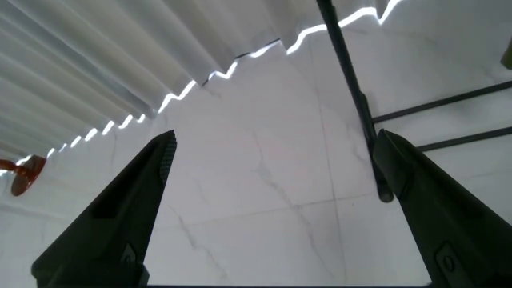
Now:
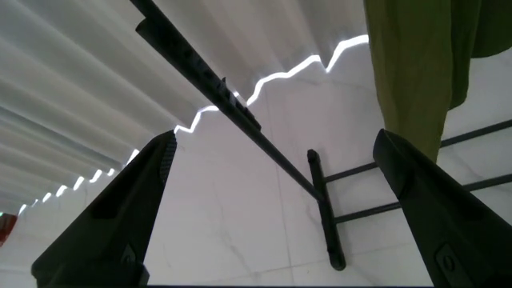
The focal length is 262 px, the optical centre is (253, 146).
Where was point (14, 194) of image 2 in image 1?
[43, 136]
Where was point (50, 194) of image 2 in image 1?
[79, 138]
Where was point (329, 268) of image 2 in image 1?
[376, 200]
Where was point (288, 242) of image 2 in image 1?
[332, 178]
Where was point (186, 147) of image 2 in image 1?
[222, 94]
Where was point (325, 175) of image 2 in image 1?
[373, 116]
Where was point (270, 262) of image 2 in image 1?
[313, 195]
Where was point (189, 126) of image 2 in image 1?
[225, 72]
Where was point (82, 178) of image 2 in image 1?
[111, 123]
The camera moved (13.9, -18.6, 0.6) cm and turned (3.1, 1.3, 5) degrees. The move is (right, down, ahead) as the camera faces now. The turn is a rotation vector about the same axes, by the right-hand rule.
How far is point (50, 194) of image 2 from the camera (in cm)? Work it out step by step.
Match in image 1: (79, 138)
Lens distortion: small
With the camera's turn undone = (79, 138) rotated by (-3.1, -1.3, -5) degrees = (71, 168)
Parallax in y = 168 - 194 = -26 px
Pixels from centre = 168 - 146 = 22 px
Depth = (focal length * move down - pixels from centre * move ahead) / parallax = (262 * (-18.6) - 22 * 0.6) / (-26) = (-4873.2 - 13.2) / (-26) = -4886.4 / (-26) = 187.9 cm
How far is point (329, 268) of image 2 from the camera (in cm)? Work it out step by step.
Match in image 1: (376, 200)
Lens distortion: small
With the camera's turn undone = (376, 200) rotated by (-3.1, -1.3, -5) degrees = (375, 204)
Parallax in y = 204 - 268 = -64 px
Pixels from centre = 204 - 146 = 58 px
Depth = (focal length * move down - pixels from centre * move ahead) / parallax = (262 * (-18.6) - 58 * 0.6) / (-64) = (-4873.2 - 34.8) / (-64) = -4908 / (-64) = 76.7 cm
